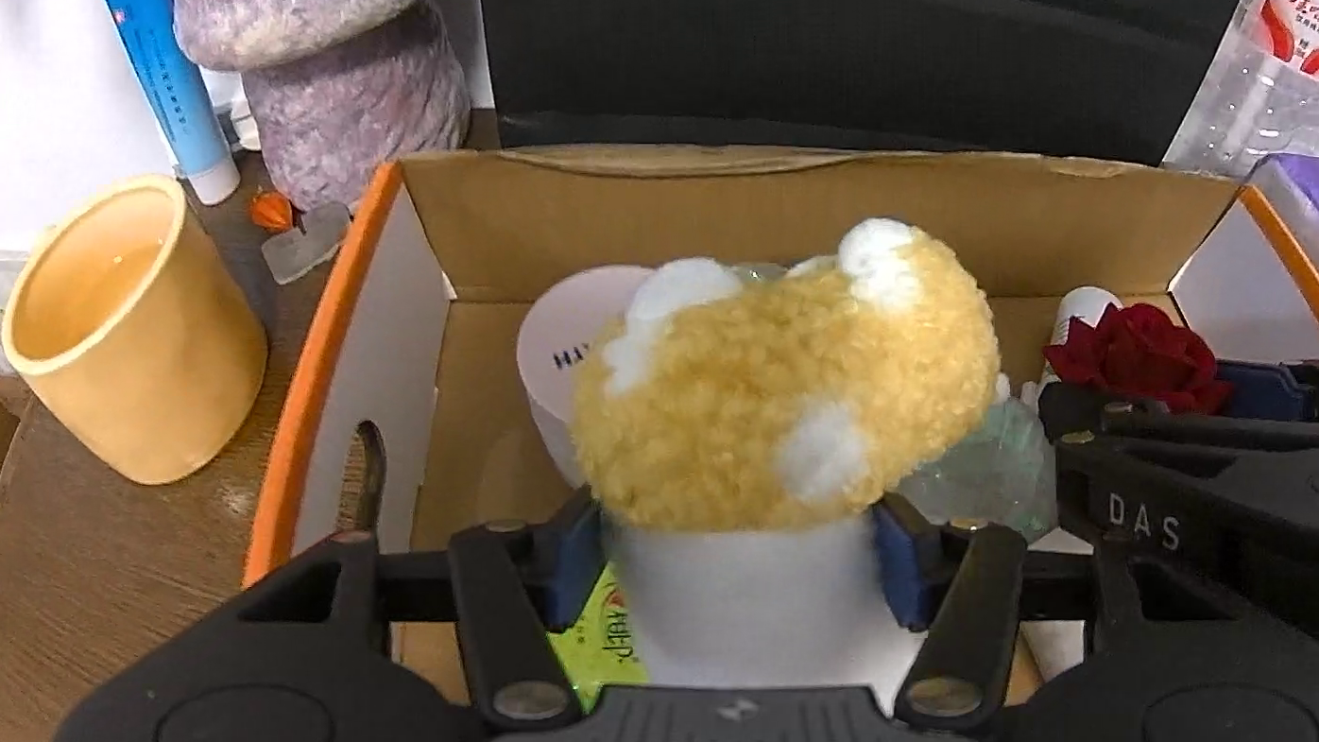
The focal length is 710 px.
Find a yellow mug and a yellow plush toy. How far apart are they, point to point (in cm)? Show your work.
Yellow mug: at (156, 280), depth ≈ 16.8 cm
Yellow plush toy: at (738, 404), depth ≈ 12.0 cm
Offset across the image ≈ 18.8 cm
Depth offset = 16.8 − 12.0 = 4.8 cm
Total distance = √(offset across the image² + depth offset²) = √(18.8² + 4.8²) = 19.4 cm
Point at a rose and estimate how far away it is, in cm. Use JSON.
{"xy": [1137, 353], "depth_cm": 17.8}
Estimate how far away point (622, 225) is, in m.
0.236
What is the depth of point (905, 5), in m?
0.201
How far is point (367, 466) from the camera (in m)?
0.176
